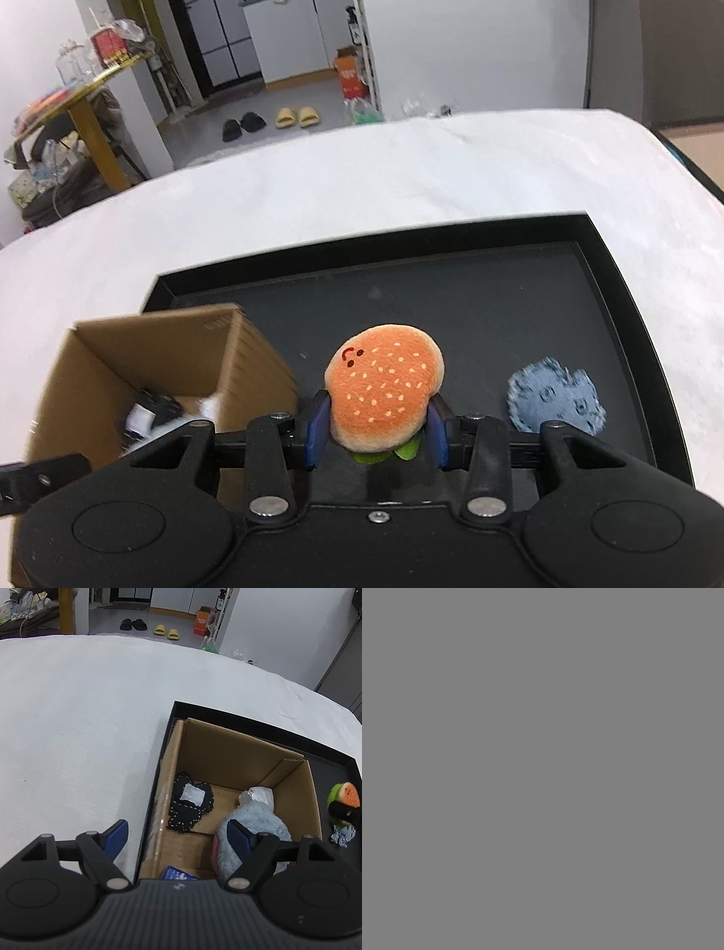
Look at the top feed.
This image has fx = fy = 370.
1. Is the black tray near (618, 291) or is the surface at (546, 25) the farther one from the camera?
The surface at (546, 25).
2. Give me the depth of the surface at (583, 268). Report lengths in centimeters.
26.6 cm.
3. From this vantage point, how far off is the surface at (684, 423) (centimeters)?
16.7 cm.
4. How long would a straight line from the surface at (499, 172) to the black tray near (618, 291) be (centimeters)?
21.9 cm.
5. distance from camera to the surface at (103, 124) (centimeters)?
110.4 cm.
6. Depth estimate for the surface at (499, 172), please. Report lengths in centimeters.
39.1 cm.
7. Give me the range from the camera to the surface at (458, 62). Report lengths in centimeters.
117.0 cm.
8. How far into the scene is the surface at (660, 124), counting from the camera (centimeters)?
41.2 cm.
